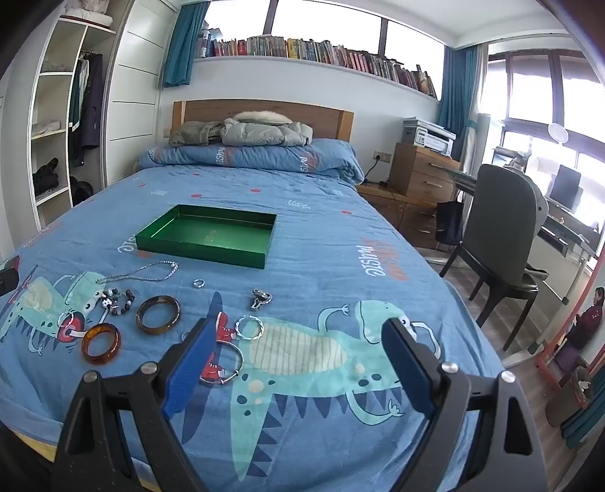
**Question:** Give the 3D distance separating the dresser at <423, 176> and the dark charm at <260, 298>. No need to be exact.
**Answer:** 176 cm

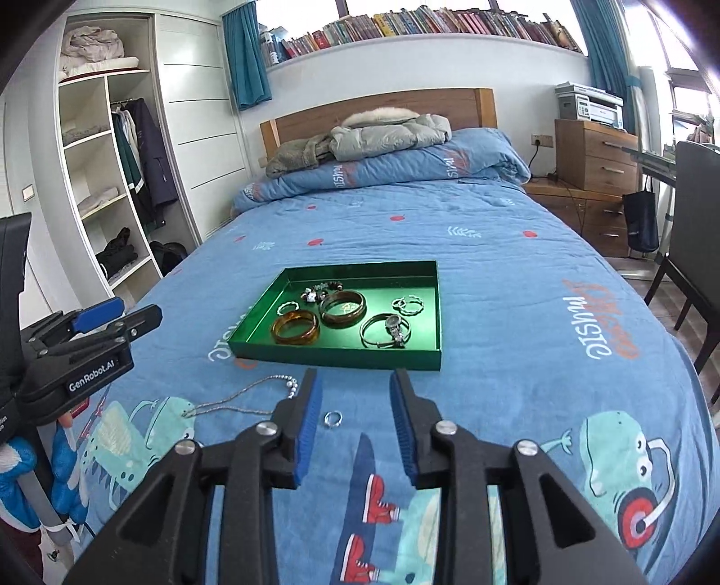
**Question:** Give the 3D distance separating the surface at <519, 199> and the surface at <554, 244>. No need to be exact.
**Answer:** 44 cm

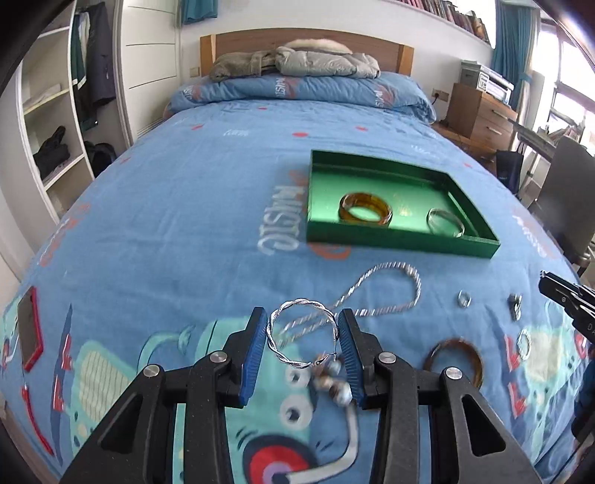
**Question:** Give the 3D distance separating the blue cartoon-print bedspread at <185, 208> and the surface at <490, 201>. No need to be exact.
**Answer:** 66 cm

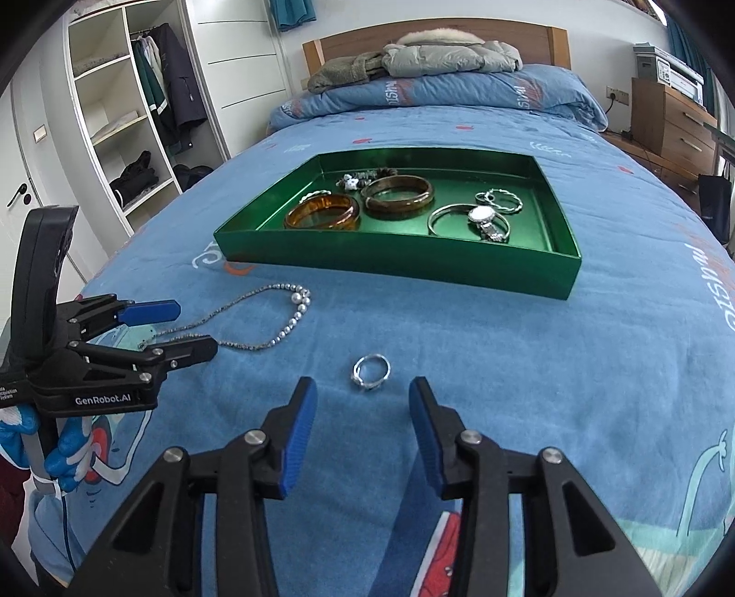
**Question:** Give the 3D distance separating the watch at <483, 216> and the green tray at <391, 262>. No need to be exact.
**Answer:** 10 cm

